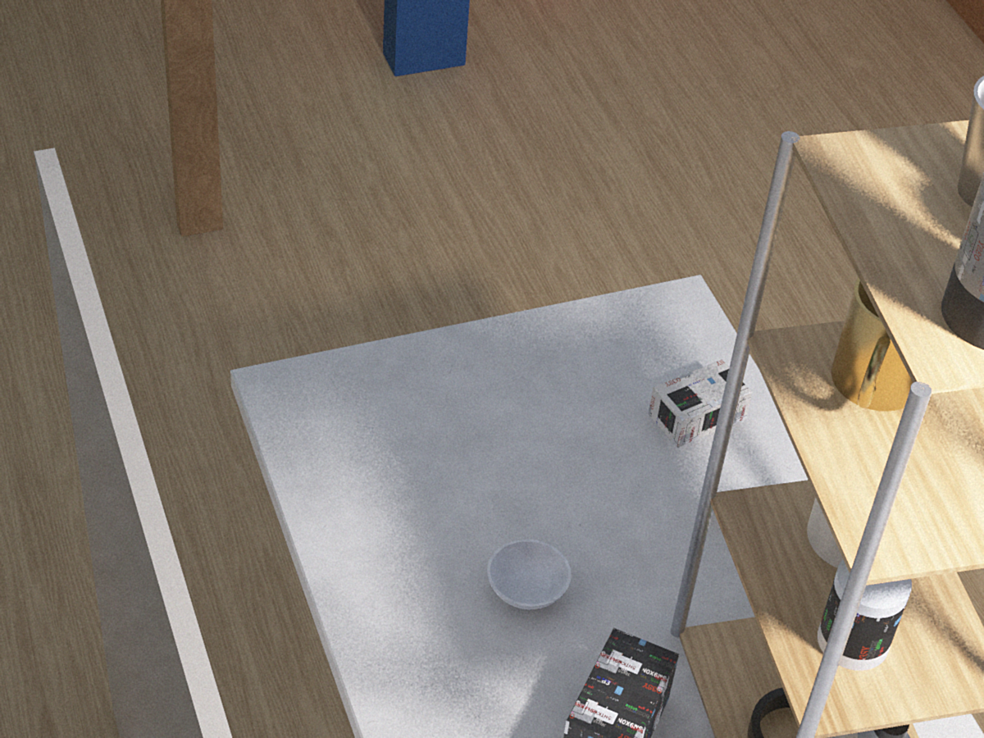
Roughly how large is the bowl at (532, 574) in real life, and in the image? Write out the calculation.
Physical span: about 8.5 cm
Opposite edges: (487, 574), (571, 574)
Span in the image = 571 - 487 = 84 px
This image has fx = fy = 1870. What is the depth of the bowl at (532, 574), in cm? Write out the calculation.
Depth = focal length * physical span / span in the image = 1870 * 8.5 / 84 = 189.2 cm
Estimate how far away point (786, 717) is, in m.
1.820
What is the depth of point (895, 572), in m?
1.413
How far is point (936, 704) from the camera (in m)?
1.587
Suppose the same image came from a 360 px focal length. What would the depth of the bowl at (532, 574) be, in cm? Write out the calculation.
Depth = focal length * physical span / span in the image = 360 * 8.5 / 84 = 36.4 cm
